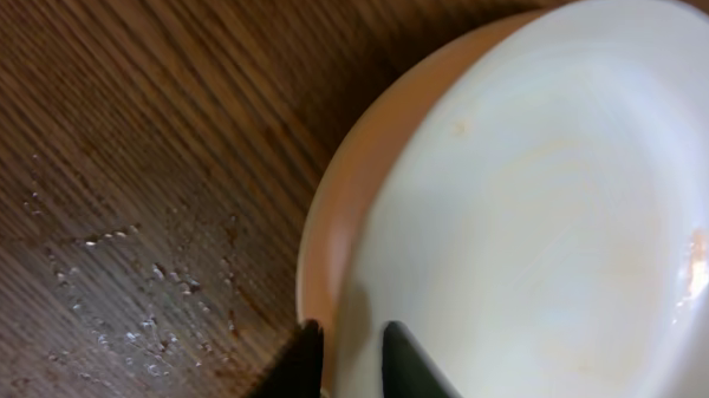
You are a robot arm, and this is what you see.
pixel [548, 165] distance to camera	161mm
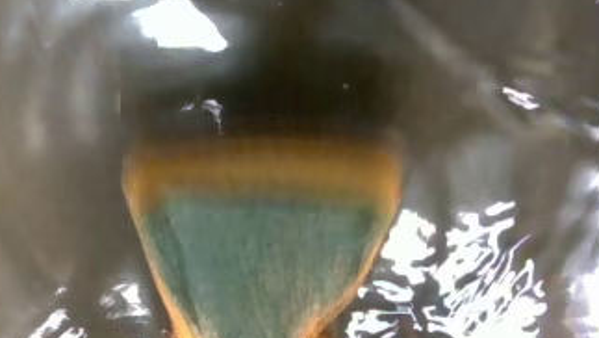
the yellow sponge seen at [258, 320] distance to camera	125mm
